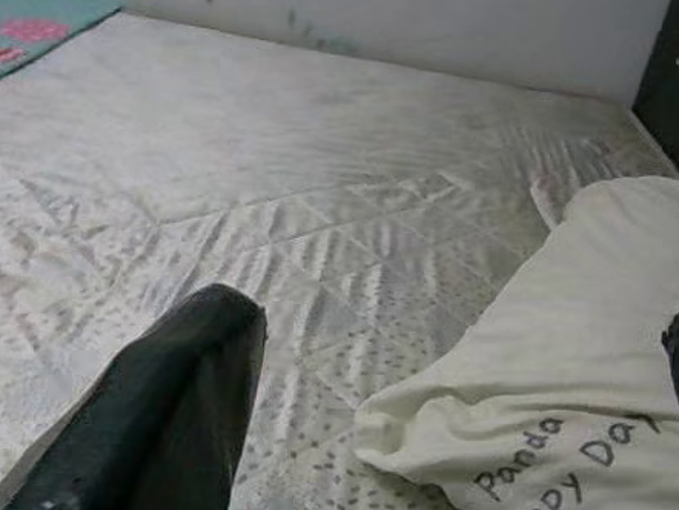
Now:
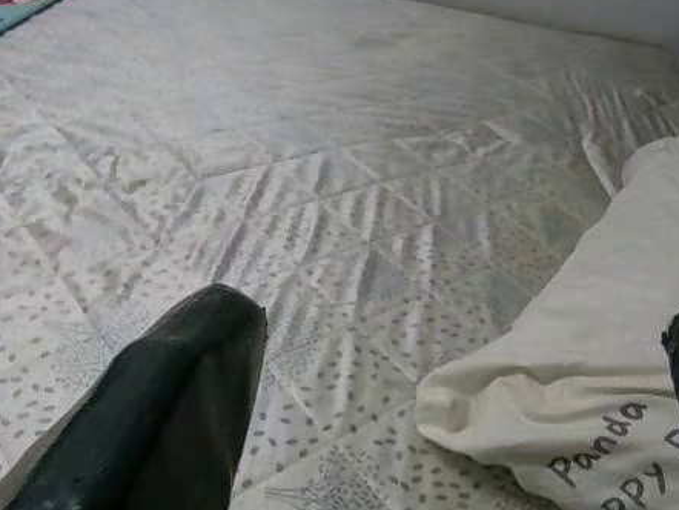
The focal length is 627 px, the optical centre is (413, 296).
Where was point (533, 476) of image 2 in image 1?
[462, 493]
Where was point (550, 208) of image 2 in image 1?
[496, 247]
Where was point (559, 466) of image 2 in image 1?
[485, 481]
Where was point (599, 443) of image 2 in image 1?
[520, 456]
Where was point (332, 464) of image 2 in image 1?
[271, 488]
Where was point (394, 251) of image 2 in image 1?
[342, 289]
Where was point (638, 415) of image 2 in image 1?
[555, 429]
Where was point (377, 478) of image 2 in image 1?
[314, 501]
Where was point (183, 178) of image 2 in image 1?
[141, 224]
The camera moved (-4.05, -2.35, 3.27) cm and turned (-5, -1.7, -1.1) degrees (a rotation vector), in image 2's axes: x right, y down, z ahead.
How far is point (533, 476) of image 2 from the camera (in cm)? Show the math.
Match in image 1: (462, 493)
Lens distortion: small
Corrected for the turn = (462, 493) rotated by (5, 1.7, 1.1) degrees = (476, 436)
Parallax in x = 476 - 533 = -57 px
Pixels from centre = 476 - 413 = 63 px
Depth = (focal length * move right - pixels from centre * move ahead) / parallax = (627 * (-4.05) - 63 * 3.27) / (-57) = (-2539.35 - 206.01) / (-57) = -2745.36 / (-57) = 48.2 cm
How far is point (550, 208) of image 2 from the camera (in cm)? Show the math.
Match in image 1: (496, 247)
Lens distortion: small
Corrected for the turn = (496, 247) rotated by (5, 1.7, 1.1) degrees = (517, 193)
Parallax in x = 517 - 550 = -33 px
Pixels from centre = 517 - 413 = 104 px
Depth = (focal length * move right - pixels from centre * move ahead) / parallax = (627 * (-4.05) - 104 * 3.27) / (-33) = (-2539.35 - 340.08) / (-33) = -2879.43 / (-33) = 87.3 cm
